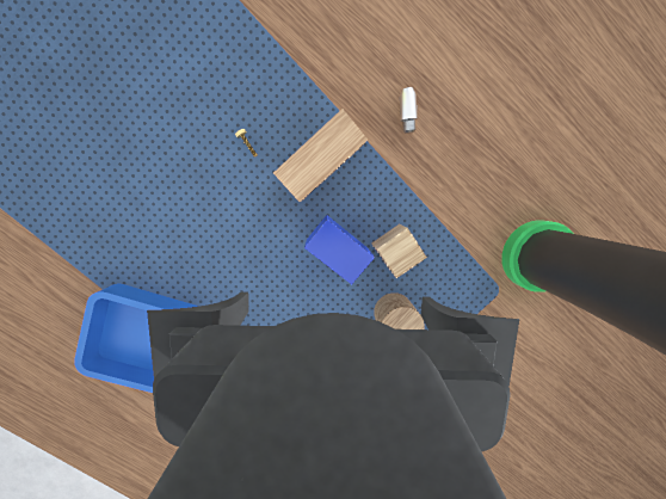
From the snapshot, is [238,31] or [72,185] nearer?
[238,31]

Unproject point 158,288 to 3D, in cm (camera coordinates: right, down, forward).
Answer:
(-21.4, 4.8, 39.0)

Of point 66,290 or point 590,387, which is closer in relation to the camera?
point 66,290

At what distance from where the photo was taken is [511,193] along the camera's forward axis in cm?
38.2

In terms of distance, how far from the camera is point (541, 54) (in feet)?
1.158

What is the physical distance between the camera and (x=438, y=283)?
1.316 ft

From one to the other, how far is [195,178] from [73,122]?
0.138 m

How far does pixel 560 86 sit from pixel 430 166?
176mm

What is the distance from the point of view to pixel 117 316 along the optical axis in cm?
39.2

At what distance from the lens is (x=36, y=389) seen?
1.347ft

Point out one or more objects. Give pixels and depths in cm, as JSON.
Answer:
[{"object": "block", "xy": [339, 250], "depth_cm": 33.0}, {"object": "bolt", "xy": [242, 136], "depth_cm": 35.3}, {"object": "plug", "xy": [408, 110], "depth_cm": 34.3}, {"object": "cylinder", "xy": [398, 313], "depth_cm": 35.3}, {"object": "tray", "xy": [119, 336], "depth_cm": 39.7}]

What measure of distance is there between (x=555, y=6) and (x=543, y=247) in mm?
271

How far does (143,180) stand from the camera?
1.200 feet

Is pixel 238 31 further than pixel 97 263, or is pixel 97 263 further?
pixel 97 263

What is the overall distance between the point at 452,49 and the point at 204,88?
0.919ft

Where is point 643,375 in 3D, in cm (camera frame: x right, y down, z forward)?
(45.0, 18.3, 43.8)

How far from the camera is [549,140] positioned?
0.371m

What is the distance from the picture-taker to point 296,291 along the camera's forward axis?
397mm
